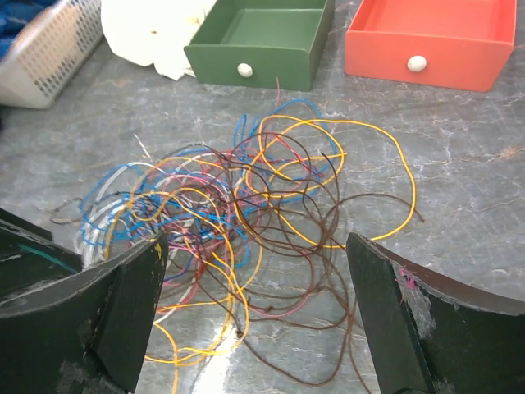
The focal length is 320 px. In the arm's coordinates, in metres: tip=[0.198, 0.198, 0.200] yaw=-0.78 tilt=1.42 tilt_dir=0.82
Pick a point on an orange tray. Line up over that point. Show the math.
Orange tray: at (438, 43)
Going straight down, the gripper lands at: (299, 320)
Error right in the image ~ 0.190 m
Error up in the image ~ 0.285 m
Image right, in the arm's axes = (cos(yaw), sin(yaw)) = (cos(-0.78), sin(-0.78)) = (0.711, -0.703)
Image up, in the arm's axes = (-sin(yaw), cos(yaw)) = (0.703, 0.711)
Move = error right * image right + error up * image up = 0.190 * (0.711, -0.703) + 0.285 * (0.703, 0.711) = (0.335, 0.069) m
Target = tip + move = (0.198, 0.198) + (0.335, 0.069) = (0.533, 0.267) m
Distance to move = sqrt(0.335**2 + 0.069**2) = 0.342 m
Lined up to begin with (within 0.02 m)? 0.342 >= 0.02, so no
